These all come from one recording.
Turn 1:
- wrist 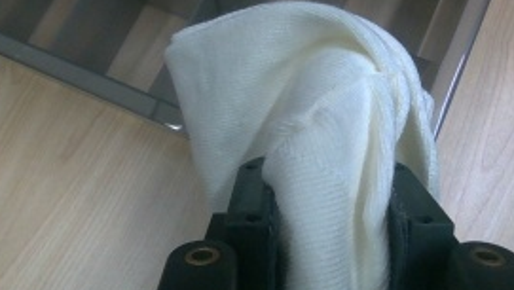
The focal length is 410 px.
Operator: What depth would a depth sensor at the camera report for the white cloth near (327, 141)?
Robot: about 8 cm
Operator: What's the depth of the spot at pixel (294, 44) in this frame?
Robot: about 10 cm
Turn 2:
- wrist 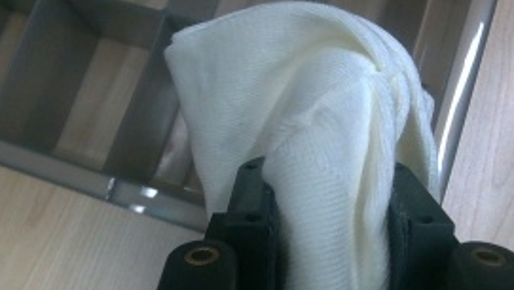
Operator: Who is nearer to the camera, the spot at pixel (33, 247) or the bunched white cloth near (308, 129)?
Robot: the bunched white cloth near (308, 129)
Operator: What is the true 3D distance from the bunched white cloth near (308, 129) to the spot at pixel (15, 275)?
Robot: about 21 cm
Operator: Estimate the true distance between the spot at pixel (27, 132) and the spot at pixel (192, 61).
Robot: about 14 cm
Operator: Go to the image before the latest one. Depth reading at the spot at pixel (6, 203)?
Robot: about 25 cm
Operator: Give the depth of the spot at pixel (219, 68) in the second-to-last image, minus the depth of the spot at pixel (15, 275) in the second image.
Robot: -11 cm
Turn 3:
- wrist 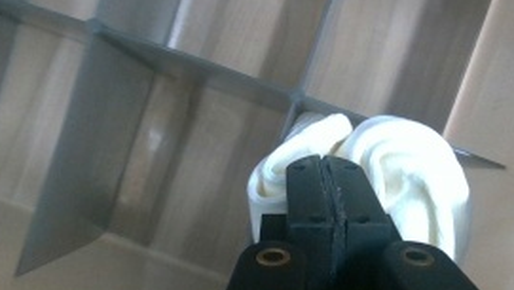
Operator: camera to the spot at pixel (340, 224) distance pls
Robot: about 8 cm
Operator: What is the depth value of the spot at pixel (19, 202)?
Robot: about 17 cm
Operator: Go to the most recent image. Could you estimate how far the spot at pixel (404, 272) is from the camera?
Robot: about 7 cm
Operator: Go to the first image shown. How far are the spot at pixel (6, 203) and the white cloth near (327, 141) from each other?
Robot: about 23 cm
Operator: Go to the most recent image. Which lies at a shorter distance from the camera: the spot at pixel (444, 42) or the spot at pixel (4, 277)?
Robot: the spot at pixel (4, 277)
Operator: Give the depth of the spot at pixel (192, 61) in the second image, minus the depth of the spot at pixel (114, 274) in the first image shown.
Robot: -11 cm
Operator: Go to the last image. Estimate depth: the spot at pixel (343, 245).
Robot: about 8 cm
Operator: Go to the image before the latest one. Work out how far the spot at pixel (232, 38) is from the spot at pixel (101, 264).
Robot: about 16 cm
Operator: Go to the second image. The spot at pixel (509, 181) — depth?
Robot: about 20 cm
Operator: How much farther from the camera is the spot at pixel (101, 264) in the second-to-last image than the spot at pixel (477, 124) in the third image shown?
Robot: 8 cm
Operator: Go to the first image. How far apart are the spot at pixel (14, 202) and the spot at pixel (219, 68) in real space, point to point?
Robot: about 20 cm
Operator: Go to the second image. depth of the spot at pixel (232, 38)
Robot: about 11 cm
